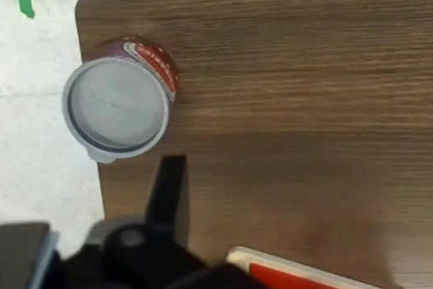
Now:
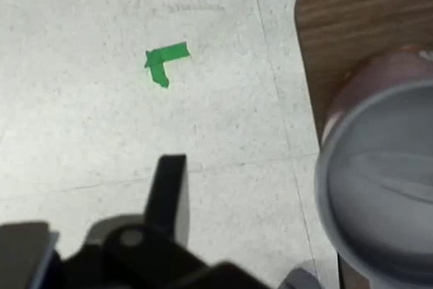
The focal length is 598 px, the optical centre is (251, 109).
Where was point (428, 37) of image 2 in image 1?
[135, 30]
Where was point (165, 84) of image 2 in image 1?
[31, 15]
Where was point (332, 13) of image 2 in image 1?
[89, 11]
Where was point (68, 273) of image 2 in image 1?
on the gripper
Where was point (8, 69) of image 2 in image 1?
out of view
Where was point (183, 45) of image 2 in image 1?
out of view
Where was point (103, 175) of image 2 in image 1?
out of view
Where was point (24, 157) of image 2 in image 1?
out of view
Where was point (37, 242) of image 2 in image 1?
on the gripper
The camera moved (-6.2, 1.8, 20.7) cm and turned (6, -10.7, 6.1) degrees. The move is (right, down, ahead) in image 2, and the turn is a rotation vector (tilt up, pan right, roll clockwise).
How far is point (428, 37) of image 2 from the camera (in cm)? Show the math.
Same point in image 1: (135, 30)
Lens distortion: small
Without the rotation = (135, 30) rotated by (-6, 10.7, -6.1) degrees = (244, 101)
Shift in x = 244 - 428 = -184 px
Pixels from centre = 244 - 251 = -7 px
Depth = (focal length * move right - pixels from centre * move ahead) / shift = (598 * (-6.2) - (-7) * 20.7) / (-184) = (-3707.6 - (-144.9)) / (-184) = -3562.7 / (-184) = 19.4 cm
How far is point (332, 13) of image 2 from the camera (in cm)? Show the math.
Same point in image 1: (89, 11)
Lens distortion: small
Without the rotation = (89, 11) rotated by (-6, 10.7, -6.1) degrees = (200, 88)
Shift in x = 200 - 332 = -132 px
Pixels from centre = 200 - 251 = -51 px
Depth = (focal length * move right - pixels from centre * move ahead) / shift = (598 * (-6.2) - (-51) * 20.7) / (-132) = (-3707.6 - (-1055.7)) / (-132) = -2651.9 / (-132) = 20.1 cm
